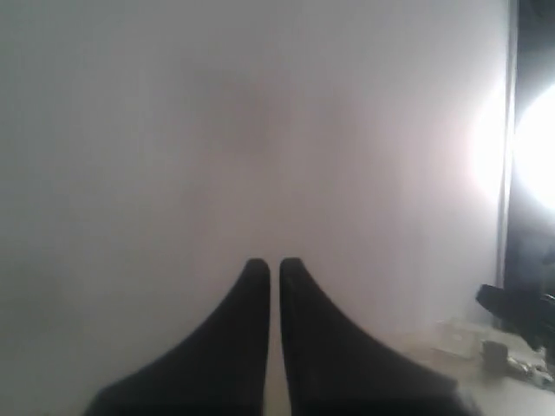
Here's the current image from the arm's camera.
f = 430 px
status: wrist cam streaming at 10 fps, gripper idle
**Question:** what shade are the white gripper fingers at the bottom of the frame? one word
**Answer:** Black

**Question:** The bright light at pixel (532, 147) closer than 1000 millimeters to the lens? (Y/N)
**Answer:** N.

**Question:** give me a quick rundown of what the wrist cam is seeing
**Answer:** The view is hazy and mostly filled by a plain pale grey surface, with two dark pointed gripper fingers coming up from the bottom. There's a strong glare at the right edge, and below it a blurry dark shape and some small indistinct items.

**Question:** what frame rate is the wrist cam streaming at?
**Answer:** The wrist cam is streaming at 10 fps.

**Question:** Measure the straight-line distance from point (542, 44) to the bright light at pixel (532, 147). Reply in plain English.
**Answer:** The direct distance between point (542, 44) and the bright light at pixel (532, 147) works out to 473 millimeters.

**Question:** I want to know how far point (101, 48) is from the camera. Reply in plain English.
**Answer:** In this image, the depth of point (101, 48) is roughly 646 millimeters.

